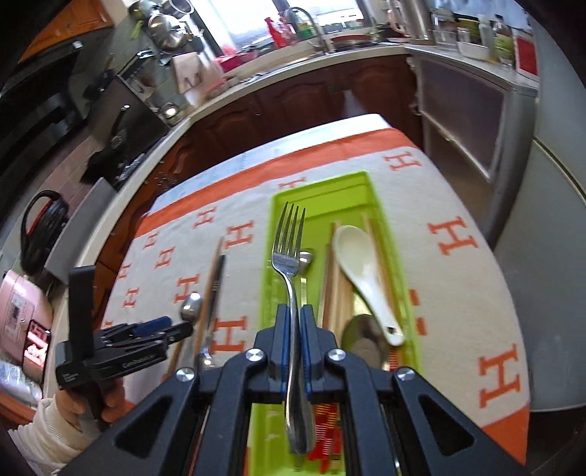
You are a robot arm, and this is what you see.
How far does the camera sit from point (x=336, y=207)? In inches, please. 10.5 inches
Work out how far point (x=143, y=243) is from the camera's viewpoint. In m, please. 0.453 metres
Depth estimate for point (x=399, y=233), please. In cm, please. 22.3 centimetres
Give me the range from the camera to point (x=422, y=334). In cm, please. 15.7 centimetres
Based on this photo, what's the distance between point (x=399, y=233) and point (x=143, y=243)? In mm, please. 529 millimetres
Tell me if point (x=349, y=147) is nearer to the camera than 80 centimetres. yes
